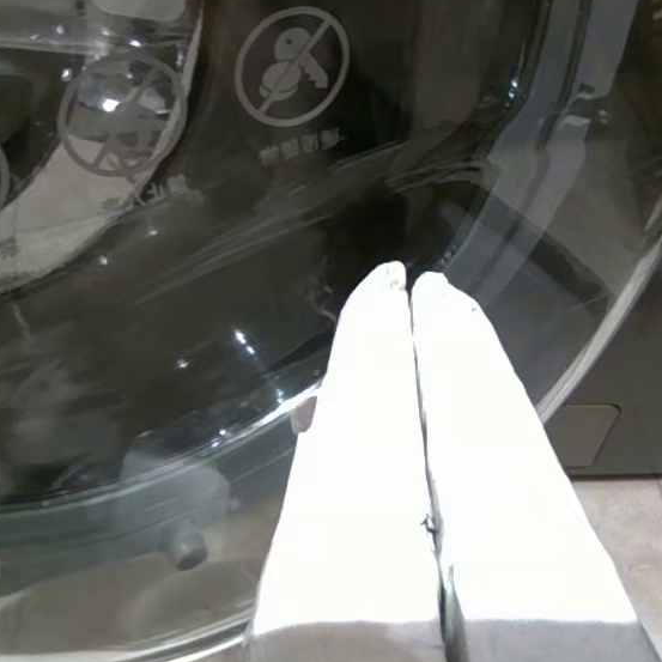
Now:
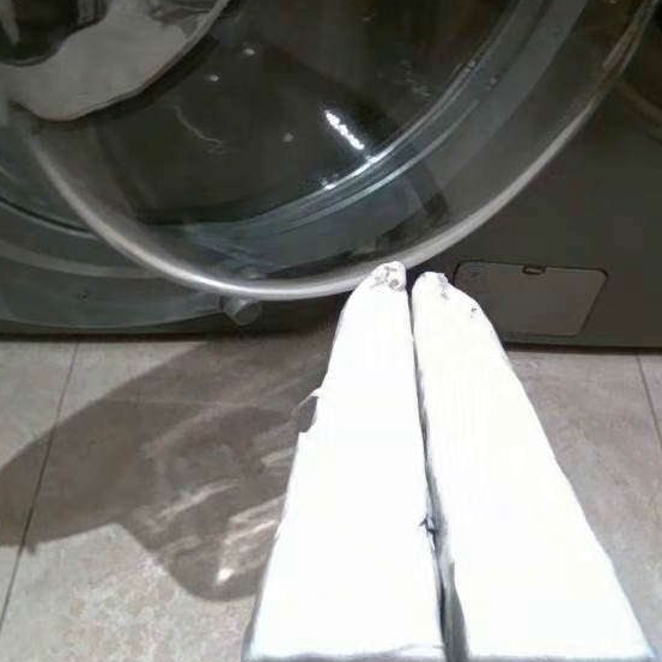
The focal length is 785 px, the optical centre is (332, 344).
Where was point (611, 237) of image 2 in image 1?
[622, 373]
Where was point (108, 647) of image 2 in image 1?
out of view
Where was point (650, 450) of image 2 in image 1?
out of view
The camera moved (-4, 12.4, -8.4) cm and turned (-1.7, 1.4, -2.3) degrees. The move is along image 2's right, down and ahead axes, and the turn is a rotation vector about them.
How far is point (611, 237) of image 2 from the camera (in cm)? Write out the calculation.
Same point in image 1: (622, 373)
Lens distortion: small
With the camera's turn undone = (622, 373) rotated by (1.7, -1.4, 2.3) degrees = (599, 361)
Parallax in y = 361 − 237 = 124 px
Pixels from centre = 361 − 344 = 17 px
Depth = (focal length × move down − pixels from centre × move ahead) ÷ parallax = (785 × 12.4 − 17 × (-8.4)) ÷ 124 = (9734 − (-142.8)) ÷ 124 = 9876.8 ÷ 124 = 79.7 cm
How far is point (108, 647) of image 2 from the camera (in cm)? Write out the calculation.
Same point in image 1: out of view, so can't triangulate
Depth ≈ 70.6 cm
